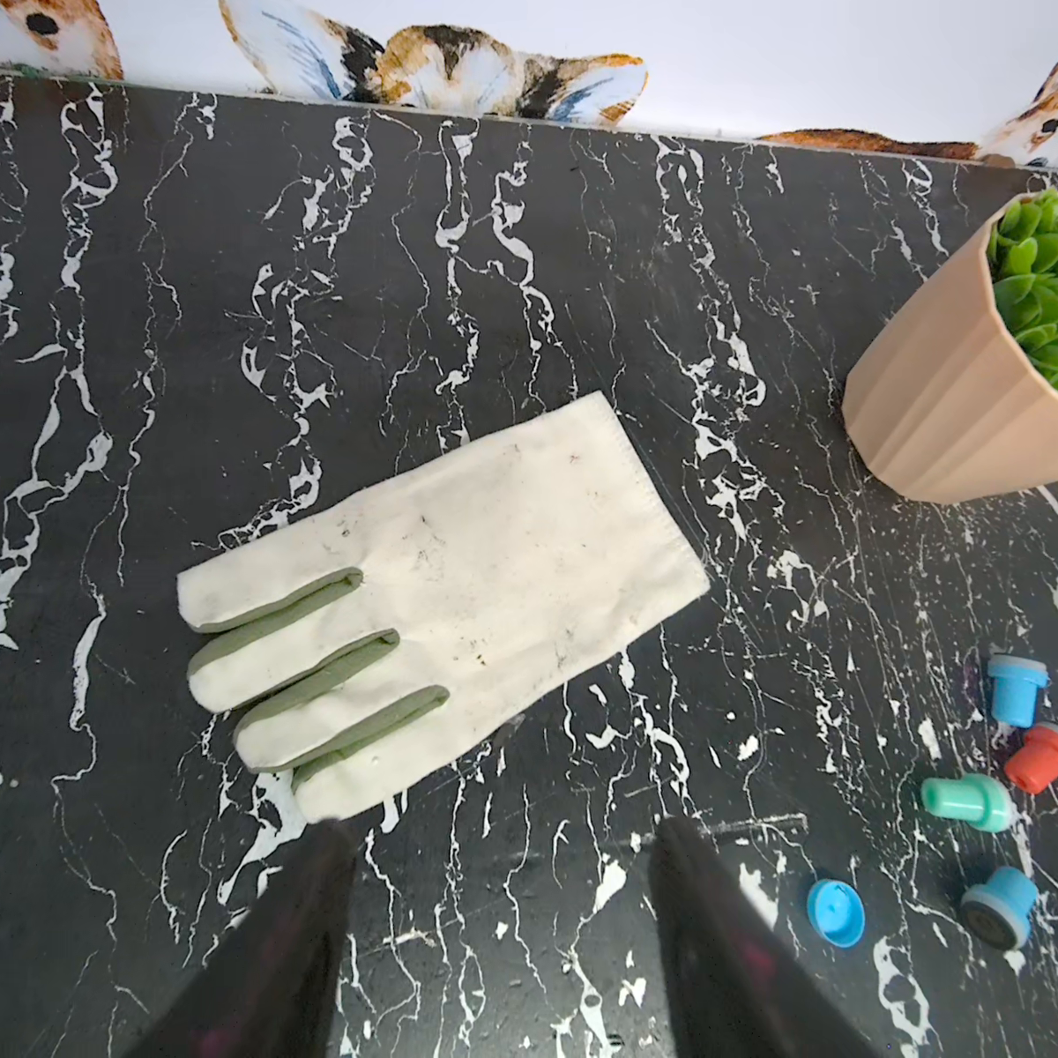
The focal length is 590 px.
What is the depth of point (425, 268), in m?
0.377
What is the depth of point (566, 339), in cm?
37.8
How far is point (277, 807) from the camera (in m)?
0.272
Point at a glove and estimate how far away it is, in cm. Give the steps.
Pixel: (412, 611)
Edge pixels: (242, 705), (667, 512)
Size in the image = √((667 - 242)² + (705 - 512)²) = 467 px
Real size ≈ 24.1 cm
Depth = focal length · real size / size in the image = 590 · 24.1 / 467 = 30.4 cm
